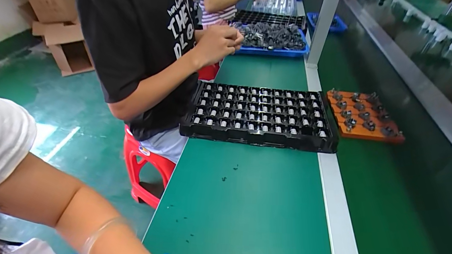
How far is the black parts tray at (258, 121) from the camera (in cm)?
59.1
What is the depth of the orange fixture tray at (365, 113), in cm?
61.5
